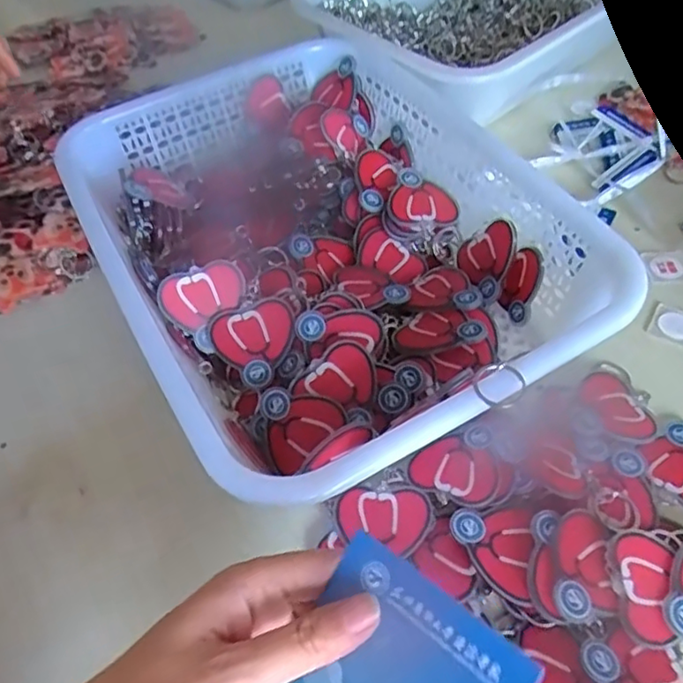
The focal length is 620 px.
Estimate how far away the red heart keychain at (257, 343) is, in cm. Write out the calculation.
Opposite edges: (262, 299), (262, 389)
Physical size ~ 5.6 cm
Size in the image = 389 - 299 = 90 px
Distance from the camera = focal length * physical size / size in the image = 620 * 5.6 / 90 = 38.6 cm
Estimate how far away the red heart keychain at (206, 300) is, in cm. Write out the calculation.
Opposite edges: (164, 315), (239, 268)
Physical size ~ 5.5 cm
Size in the image = sqrt((239 - 164)**2 + (315 - 268)**2) = 89 px
Distance from the camera = focal length * physical size / size in the image = 620 * 5.5 / 89 = 38.3 cm
